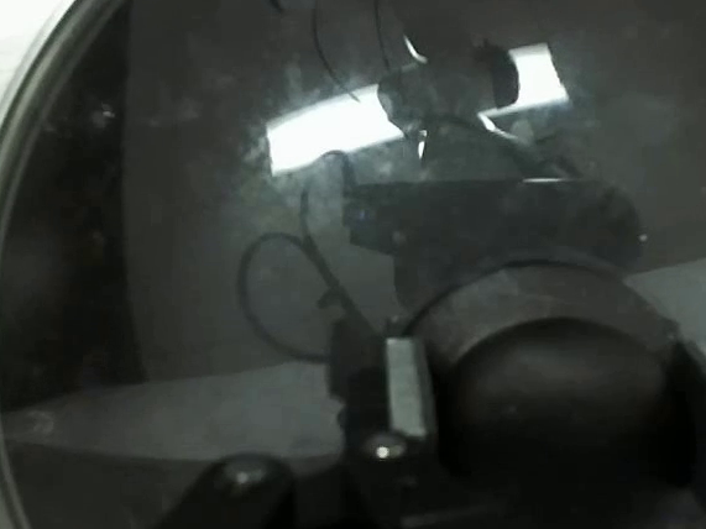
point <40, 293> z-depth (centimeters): 21
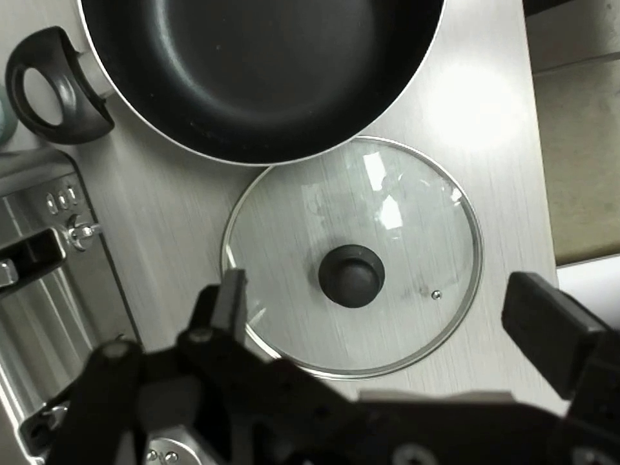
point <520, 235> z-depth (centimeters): 46
